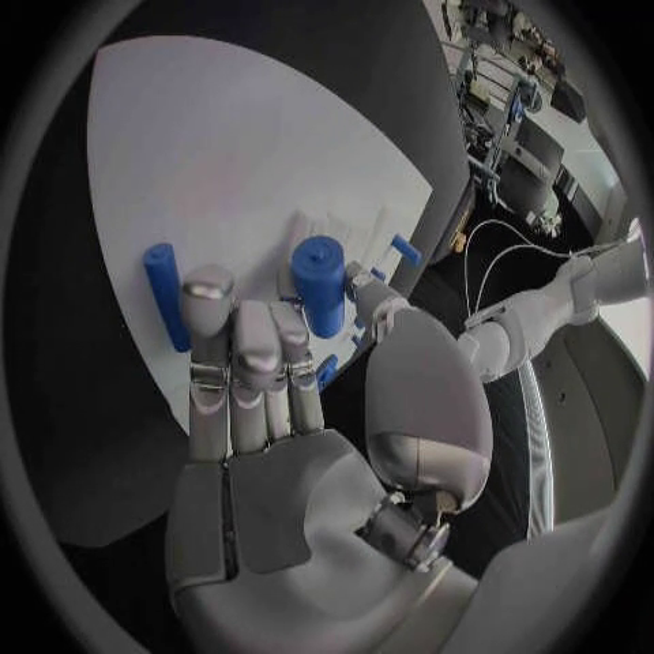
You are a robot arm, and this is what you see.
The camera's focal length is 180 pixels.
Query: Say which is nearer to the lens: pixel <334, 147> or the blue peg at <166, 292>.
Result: blue peg at <166, 292>
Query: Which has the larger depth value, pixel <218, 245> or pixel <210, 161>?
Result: pixel <218, 245>
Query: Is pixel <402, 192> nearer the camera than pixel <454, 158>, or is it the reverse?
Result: pixel <402, 192>
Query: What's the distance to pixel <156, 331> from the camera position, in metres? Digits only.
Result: 0.086
